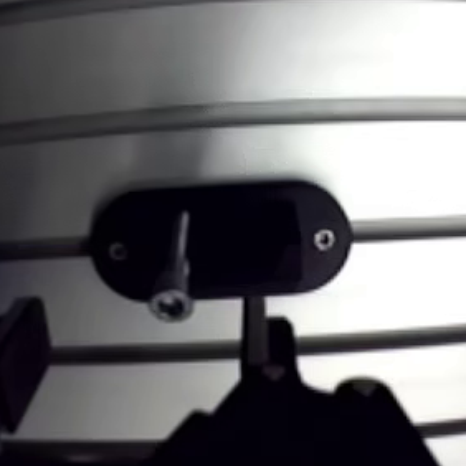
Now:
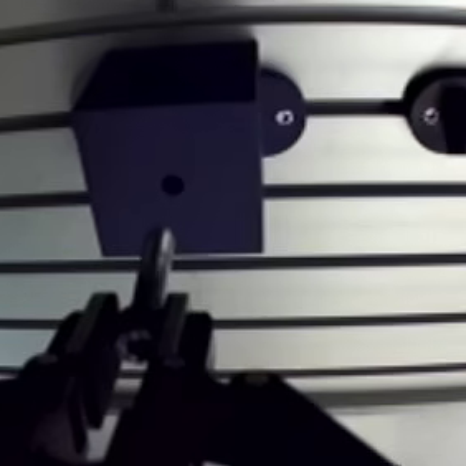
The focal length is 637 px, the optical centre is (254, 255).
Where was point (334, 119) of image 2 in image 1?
[20, 266]
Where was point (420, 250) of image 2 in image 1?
[162, 436]
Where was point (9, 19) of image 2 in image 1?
out of view
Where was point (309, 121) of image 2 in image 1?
out of view
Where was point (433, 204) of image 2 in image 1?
[163, 373]
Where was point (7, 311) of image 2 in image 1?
out of view
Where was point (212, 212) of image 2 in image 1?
out of view
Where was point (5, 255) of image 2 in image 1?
out of view
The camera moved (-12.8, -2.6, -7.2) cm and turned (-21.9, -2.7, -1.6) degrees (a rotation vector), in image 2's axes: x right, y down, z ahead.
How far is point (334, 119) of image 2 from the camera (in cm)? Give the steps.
In image 1: (20, 266)
Lens distortion: too large to triangulate
Depth ~ 31.8 cm
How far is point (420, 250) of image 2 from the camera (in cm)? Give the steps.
In image 1: (162, 436)
Lens distortion: too large to triangulate
Depth ~ 36.8 cm
